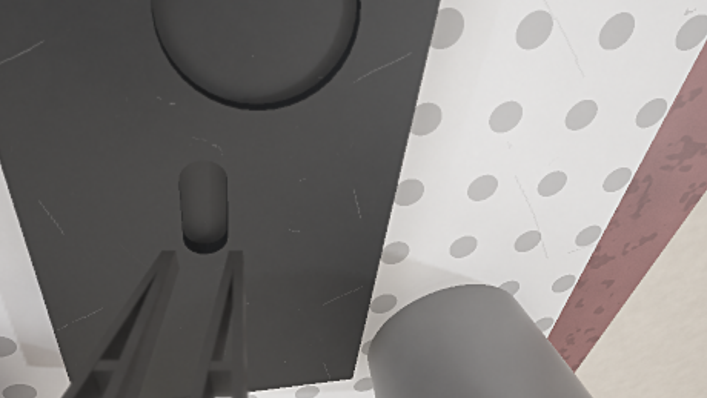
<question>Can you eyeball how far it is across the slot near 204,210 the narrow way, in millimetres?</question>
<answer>13</answer>
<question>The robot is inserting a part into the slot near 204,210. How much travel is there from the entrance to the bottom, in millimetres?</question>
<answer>5</answer>
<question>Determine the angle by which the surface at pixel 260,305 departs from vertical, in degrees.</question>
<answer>90</answer>
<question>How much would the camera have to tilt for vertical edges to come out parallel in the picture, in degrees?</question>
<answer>50</answer>
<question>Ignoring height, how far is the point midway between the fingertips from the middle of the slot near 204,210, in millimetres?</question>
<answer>28</answer>
